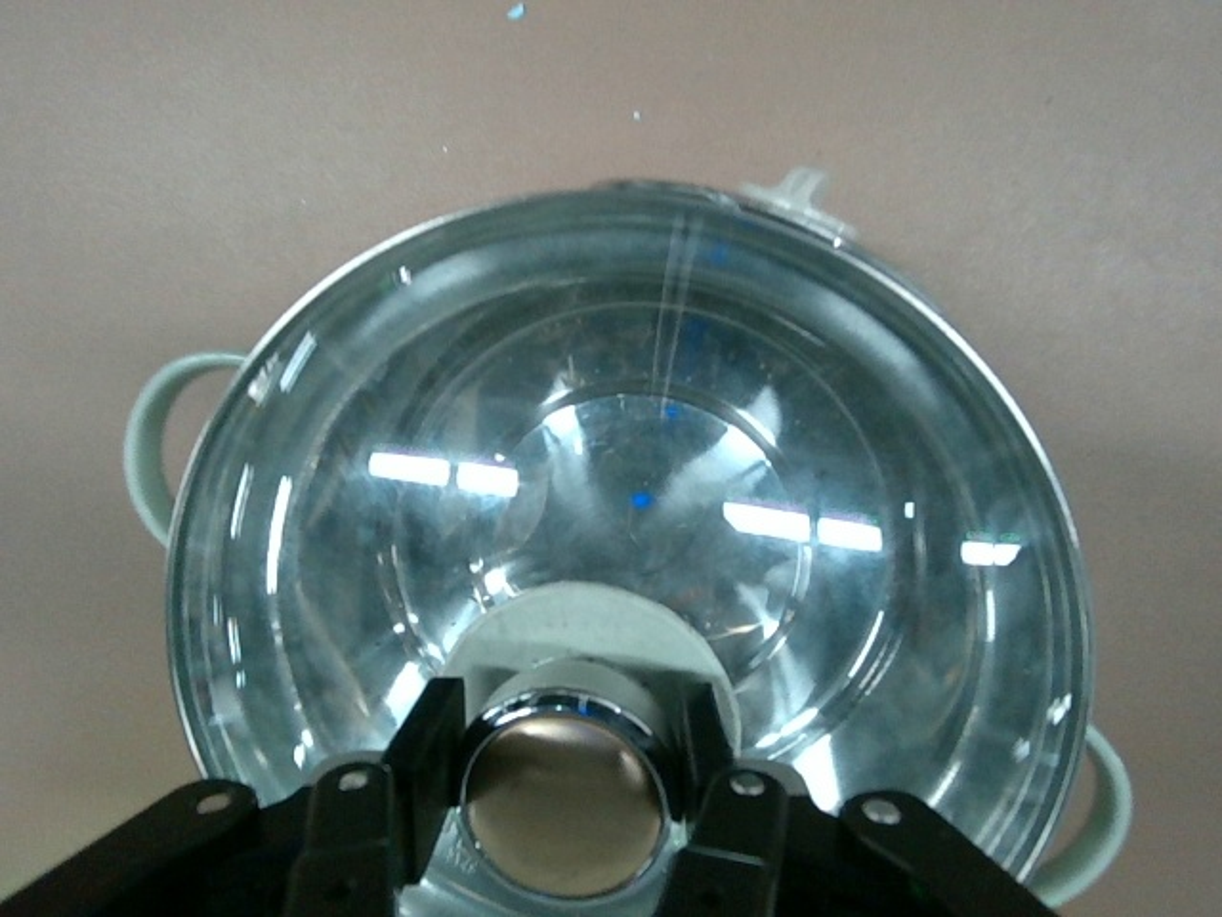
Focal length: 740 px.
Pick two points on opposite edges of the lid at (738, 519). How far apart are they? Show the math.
Actual span ≈ 24.5 cm
Edges: (191, 466), (1078, 552)
Apparent span = √((1078 - 191)² + (552 - 466)²) = 891 px
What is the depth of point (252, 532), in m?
0.221
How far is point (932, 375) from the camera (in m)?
0.200
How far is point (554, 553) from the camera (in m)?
0.273
